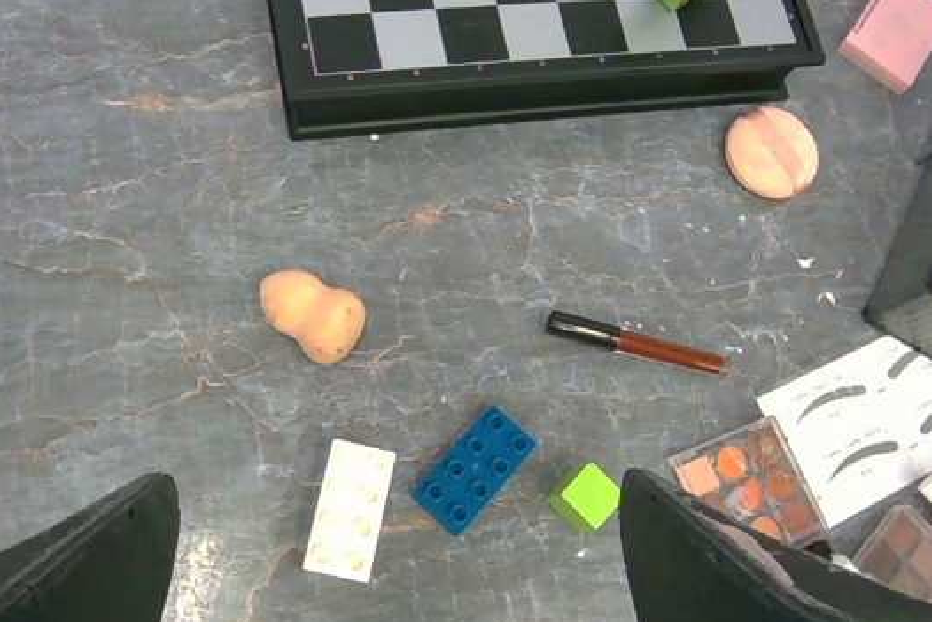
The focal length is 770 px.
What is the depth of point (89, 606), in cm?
10.6
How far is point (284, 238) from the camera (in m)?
0.412
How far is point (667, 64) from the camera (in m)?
0.429
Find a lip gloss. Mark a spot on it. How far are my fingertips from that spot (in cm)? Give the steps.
Where the fingertips would meet: at (395, 489), depth ≈ 14.9 cm
Lip gloss: at (567, 325), depth ≈ 41.1 cm
Forward = object depth − fingertip depth = 41.1 − 14.9 = 26.2 cm
Right of the fingertips ≈ 8.9 cm
Down from the fingertips ≈ -5.5 cm
Total distance = √(forward² + right² + down²) = √(26.2² + 8.9² + (-5.5)²) = 28.2 cm
